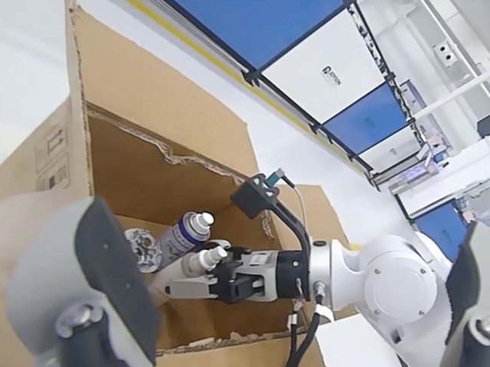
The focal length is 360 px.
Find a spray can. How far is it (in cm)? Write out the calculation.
Pixel: (193, 228)
Opposite edges: (161, 250), (212, 216)
Size in pixels = sqrt((212 - 161)**2 + (250 - 216)**2) = 61 px
Real size ~ 8.0 cm
Depth = focal length * real size / size in pixels = 360 * 8.0 / 61 = 47.2 cm
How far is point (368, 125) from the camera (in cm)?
462.0
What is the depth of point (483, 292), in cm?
9.3
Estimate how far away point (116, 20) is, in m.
1.879
